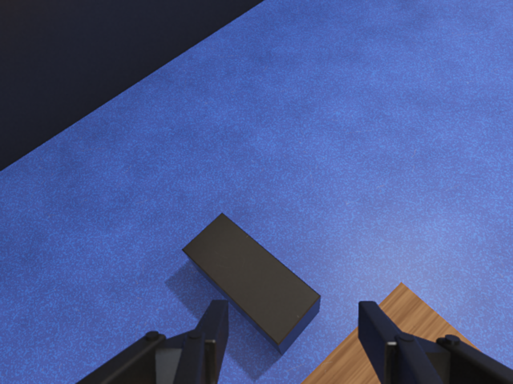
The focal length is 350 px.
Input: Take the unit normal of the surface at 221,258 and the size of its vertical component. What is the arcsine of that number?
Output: 90°.
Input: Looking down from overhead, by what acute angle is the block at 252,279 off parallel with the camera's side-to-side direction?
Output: 44°.
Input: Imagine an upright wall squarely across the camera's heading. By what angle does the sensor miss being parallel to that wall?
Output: 56°.
